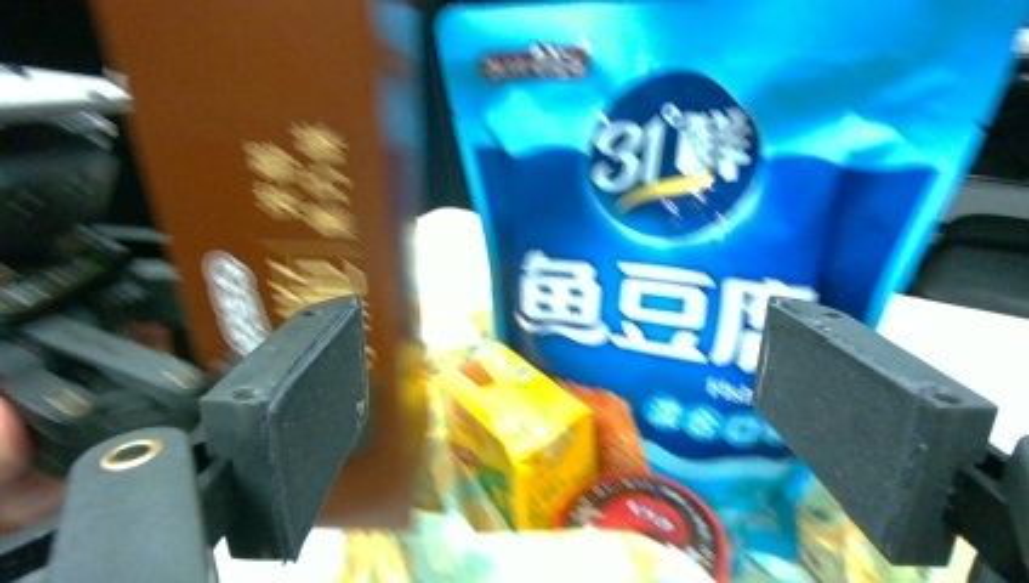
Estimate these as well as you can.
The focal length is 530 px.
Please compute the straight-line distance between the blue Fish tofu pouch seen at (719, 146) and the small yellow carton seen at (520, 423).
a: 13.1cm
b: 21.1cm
a
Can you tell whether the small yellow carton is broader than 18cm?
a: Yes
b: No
b
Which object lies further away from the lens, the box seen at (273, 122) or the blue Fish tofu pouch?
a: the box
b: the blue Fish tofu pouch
b
